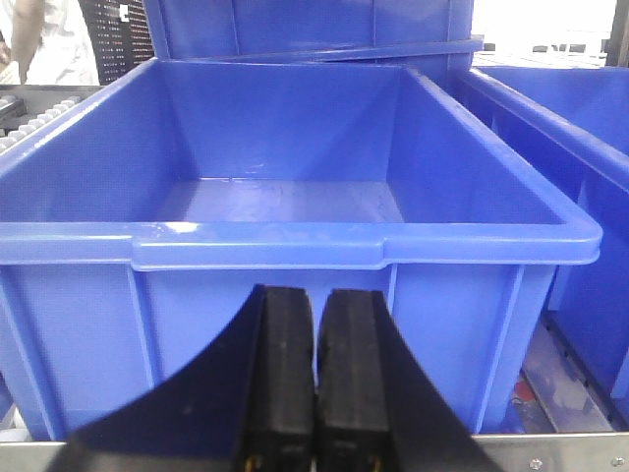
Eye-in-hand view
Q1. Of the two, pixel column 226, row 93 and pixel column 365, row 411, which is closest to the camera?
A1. I'd say pixel column 365, row 411.

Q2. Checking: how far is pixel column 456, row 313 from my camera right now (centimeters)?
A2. Maybe 28.3 centimetres.

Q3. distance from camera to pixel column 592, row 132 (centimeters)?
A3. Roughly 70.6 centimetres from the viewpoint.

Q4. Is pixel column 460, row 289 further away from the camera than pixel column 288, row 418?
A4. Yep.

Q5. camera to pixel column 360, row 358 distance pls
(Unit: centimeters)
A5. Around 8.9 centimetres.

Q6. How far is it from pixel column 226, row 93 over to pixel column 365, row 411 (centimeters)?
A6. Close to 63.8 centimetres.

